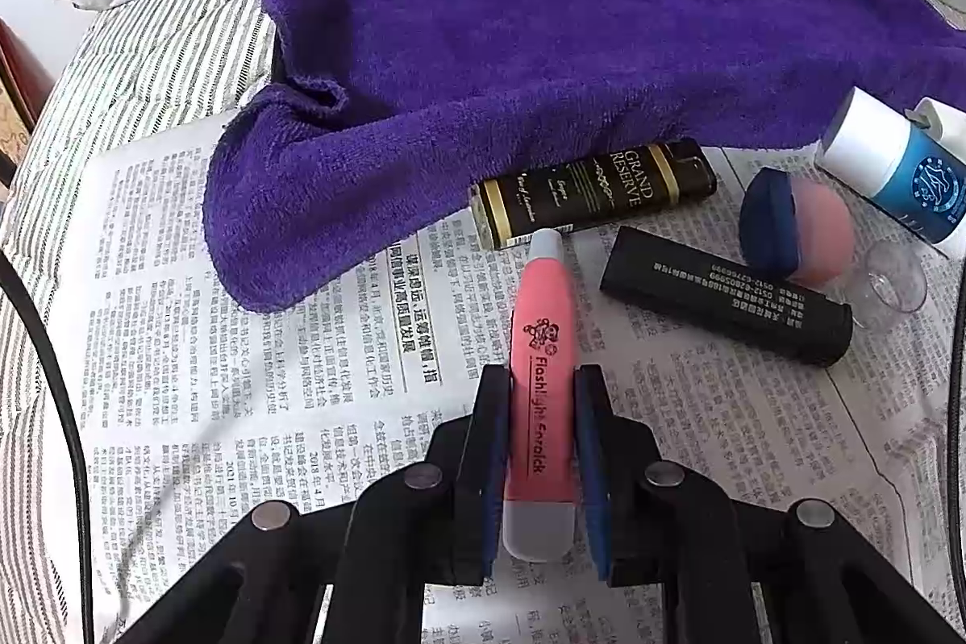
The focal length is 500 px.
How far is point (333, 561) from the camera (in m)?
0.061
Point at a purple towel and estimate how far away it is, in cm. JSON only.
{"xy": [588, 34], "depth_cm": 19.4}
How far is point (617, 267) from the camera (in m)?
0.137
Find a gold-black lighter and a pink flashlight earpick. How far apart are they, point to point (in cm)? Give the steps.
Gold-black lighter: pixel (594, 195), depth ~ 14.9 cm
Pink flashlight earpick: pixel (542, 380), depth ~ 11.3 cm
Offset in the image plane ~ 5.0 cm
Depth offset = 14.9 - 11.3 = 3.6 cm
Total distance = sqrt(offset in the image plane**2 + depth offset**2) = sqrt(5.0**2 + 3.6**2) = 6.2 cm
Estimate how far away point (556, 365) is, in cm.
11.6
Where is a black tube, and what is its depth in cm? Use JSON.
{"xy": [723, 296], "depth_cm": 13.2}
